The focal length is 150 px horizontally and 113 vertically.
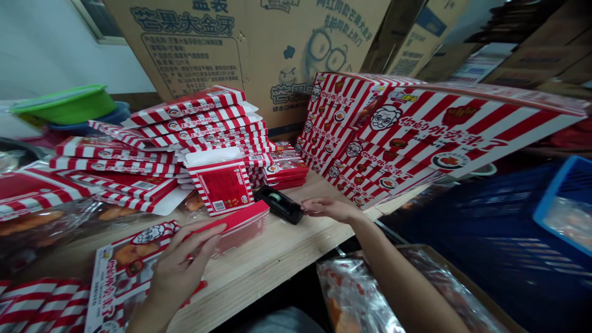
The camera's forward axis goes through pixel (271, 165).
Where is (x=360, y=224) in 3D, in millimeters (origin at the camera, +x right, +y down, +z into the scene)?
(171, 151, 281)

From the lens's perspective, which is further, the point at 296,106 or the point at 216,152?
the point at 296,106

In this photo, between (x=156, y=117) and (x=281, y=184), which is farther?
(x=281, y=184)

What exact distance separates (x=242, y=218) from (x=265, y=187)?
21.2 cm

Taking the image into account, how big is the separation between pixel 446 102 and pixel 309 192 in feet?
1.274

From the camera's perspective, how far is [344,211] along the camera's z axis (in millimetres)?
300

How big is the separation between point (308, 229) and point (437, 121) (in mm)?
391

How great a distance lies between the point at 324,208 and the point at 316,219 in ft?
0.404

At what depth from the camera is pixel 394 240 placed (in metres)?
0.685

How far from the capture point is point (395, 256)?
245mm

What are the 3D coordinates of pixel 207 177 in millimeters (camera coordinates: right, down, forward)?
(-154, 38, 353)

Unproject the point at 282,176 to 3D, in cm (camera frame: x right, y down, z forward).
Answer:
(3.4, 4.4, 43.3)

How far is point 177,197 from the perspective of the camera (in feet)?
1.337

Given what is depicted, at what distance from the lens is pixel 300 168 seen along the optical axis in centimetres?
43.1

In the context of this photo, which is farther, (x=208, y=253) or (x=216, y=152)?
(x=216, y=152)

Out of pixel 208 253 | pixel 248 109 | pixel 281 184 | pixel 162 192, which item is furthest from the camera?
pixel 281 184

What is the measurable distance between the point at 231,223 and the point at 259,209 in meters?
0.050

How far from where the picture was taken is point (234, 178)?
38.0cm

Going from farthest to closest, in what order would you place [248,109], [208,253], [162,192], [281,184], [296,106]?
[296,106]
[281,184]
[162,192]
[248,109]
[208,253]

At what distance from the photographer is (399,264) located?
0.241m

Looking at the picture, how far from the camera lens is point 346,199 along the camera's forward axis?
49.1cm

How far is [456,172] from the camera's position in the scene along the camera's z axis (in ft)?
0.779

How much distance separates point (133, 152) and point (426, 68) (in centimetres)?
356.5
